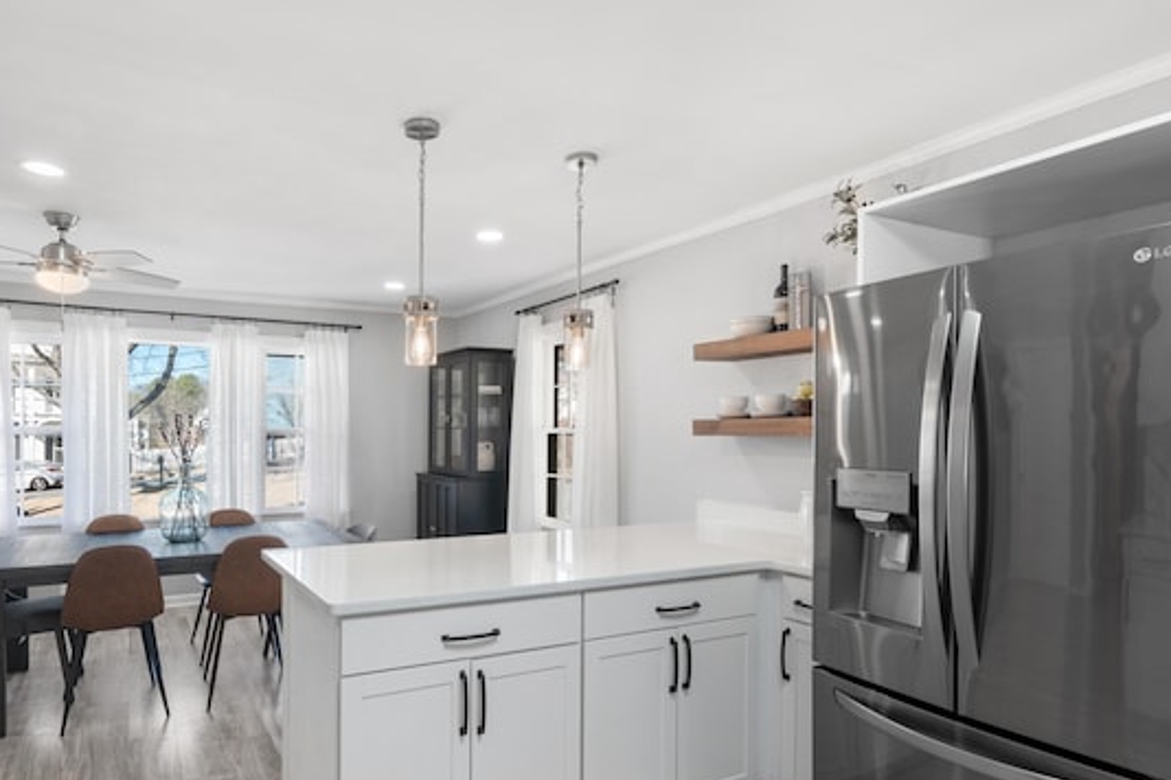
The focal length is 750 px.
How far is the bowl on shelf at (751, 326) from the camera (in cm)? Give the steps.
Endpoints: (729, 328), (772, 323)
Actual size ≈ 19.3 cm
Apparent size = √((772 - 729)² + (328 - 323)²) = 43 px
Distance = focal length · actual size / apparent size = 750 · 19.3 / 43 = 336.6 cm
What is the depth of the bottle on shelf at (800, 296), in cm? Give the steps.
Endpoints: (800, 270), (800, 329)
Actual size ≈ 25.1 cm
Apparent size = 329 - 270 = 59 px
Distance = focal length · actual size / apparent size = 750 · 25.1 / 59 = 319.1 cm
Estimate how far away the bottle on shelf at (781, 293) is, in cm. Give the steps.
Endpoints: (781, 263), (781, 331)
Actual size ≈ 29.4 cm
Apparent size = 331 - 263 = 68 px
Distance = focal length · actual size / apparent size = 750 · 29.4 / 68 = 324.3 cm
